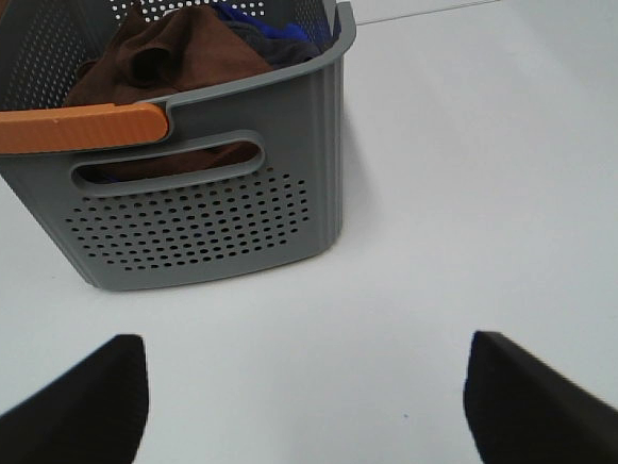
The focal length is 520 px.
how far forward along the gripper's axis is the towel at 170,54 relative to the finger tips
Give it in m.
approx. 0.361 meters
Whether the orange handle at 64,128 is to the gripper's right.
nope
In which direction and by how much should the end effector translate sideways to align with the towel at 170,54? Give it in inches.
left by 4.2 inches
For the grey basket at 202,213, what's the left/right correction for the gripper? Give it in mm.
left by 70 millimeters
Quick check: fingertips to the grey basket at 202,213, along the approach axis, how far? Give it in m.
approx. 0.254 meters
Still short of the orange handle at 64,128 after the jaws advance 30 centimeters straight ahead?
nope
